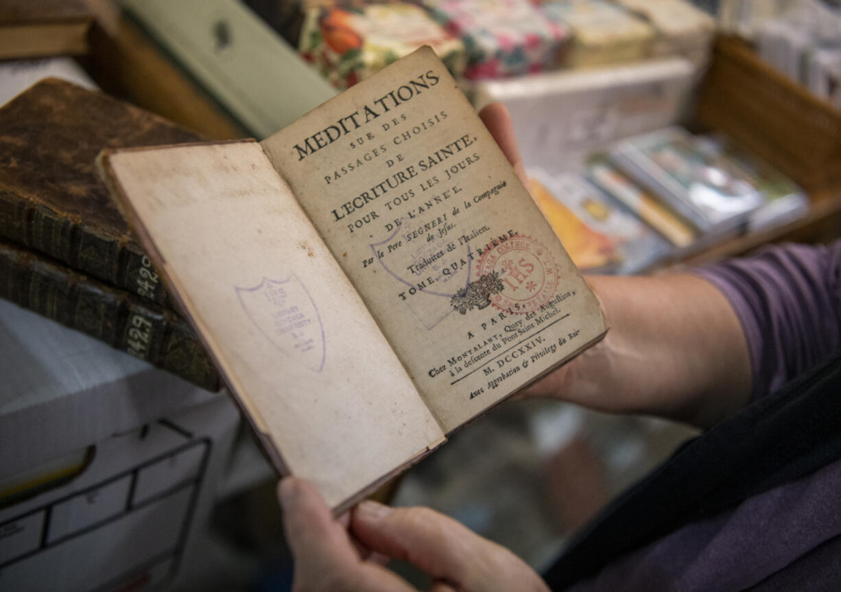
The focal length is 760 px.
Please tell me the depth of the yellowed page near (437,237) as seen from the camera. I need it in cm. 35.7 centimeters
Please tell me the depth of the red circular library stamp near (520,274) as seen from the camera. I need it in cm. 36.3 centimeters
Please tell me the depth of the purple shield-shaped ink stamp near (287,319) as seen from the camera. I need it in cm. 31.3 centimeters
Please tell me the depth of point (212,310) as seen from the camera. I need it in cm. 29.7 centimeters
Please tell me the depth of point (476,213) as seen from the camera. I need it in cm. 36.4 centimeters
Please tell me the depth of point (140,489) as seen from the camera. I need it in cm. 48.1 centimeters
